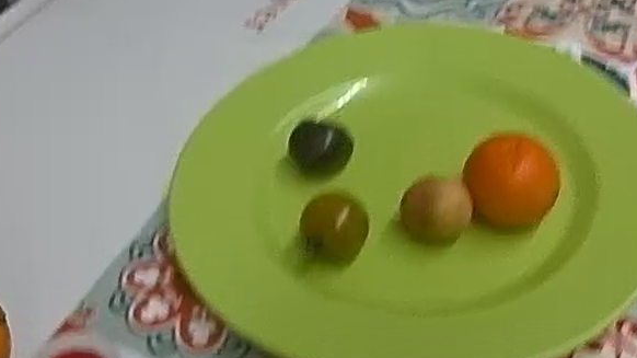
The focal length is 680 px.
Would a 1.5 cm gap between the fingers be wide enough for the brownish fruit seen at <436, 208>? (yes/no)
No.

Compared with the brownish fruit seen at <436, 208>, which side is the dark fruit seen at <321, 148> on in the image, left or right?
Left.

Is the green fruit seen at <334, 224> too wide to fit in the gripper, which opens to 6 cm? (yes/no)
No.

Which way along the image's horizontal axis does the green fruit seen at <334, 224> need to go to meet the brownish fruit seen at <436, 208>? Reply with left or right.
Right.

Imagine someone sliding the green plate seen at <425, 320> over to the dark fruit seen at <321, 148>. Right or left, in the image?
Left.

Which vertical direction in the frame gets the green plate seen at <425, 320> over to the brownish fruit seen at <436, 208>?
Up.

